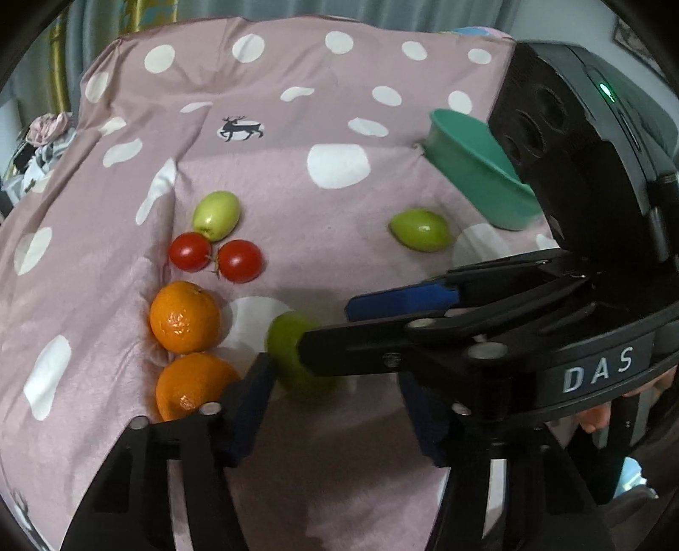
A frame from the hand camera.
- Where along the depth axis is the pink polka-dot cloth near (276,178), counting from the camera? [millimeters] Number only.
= 227
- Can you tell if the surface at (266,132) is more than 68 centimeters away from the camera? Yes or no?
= no
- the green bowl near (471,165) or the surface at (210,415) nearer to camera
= surface at (210,415)
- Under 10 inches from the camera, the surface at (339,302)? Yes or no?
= yes
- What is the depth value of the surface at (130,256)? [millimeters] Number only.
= 142
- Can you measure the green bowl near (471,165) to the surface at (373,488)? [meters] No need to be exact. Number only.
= 0.28
